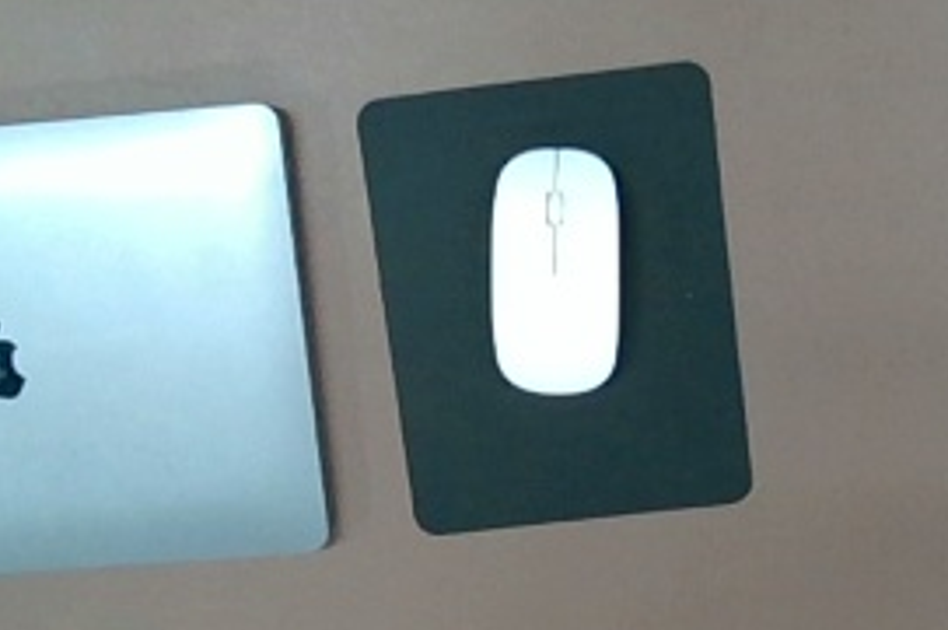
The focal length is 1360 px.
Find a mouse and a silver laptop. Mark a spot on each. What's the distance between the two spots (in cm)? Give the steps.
Mouse: at (554, 222), depth ~ 62.0 cm
Silver laptop: at (1, 348), depth ~ 64.1 cm
Difference across the image ~ 27.0 cm
Depth difference = 64.1 - 62.0 = 2.1 cm
Total distance = sqrt(difference across the image**2 + depth difference**2) = sqrt(27.0**2 + 2.1**2) = 27.1 cm
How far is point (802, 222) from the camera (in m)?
0.64
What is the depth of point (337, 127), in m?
0.63
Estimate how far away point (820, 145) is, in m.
0.63
